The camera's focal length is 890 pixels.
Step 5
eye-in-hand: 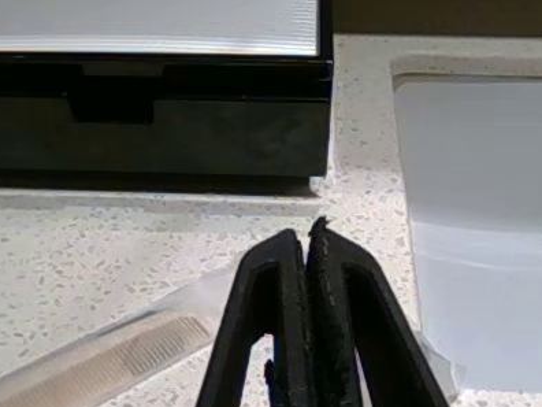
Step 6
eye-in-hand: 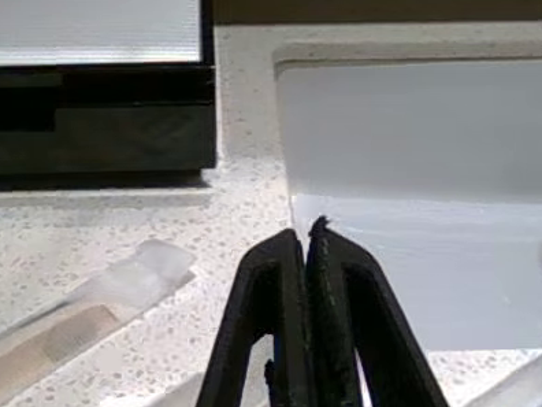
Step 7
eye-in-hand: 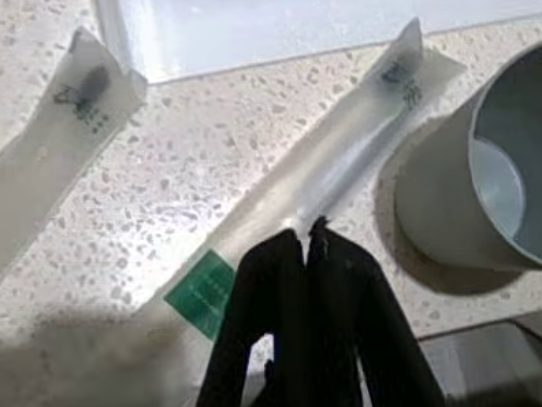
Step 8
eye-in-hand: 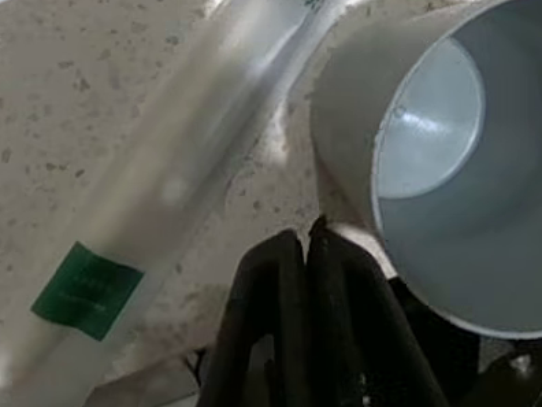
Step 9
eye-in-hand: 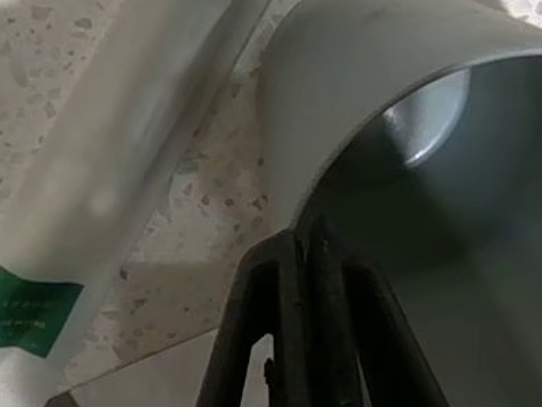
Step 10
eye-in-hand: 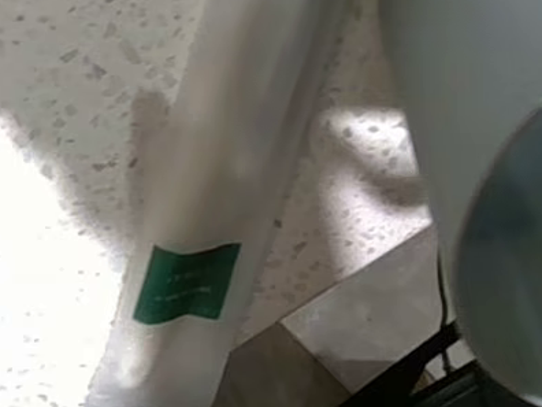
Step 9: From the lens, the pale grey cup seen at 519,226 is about 7.9 inches away.
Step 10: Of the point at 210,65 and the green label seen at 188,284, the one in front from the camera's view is the point at 210,65.
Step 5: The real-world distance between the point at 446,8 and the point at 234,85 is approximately 10.4 inches.
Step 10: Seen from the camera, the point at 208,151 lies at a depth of 9.3 inches.
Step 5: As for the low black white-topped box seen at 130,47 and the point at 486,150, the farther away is the point at 486,150.
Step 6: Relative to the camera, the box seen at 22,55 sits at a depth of 19.5 inches.
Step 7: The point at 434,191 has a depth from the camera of 12.9 inches.
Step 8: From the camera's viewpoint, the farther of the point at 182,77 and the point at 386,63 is the point at 182,77.
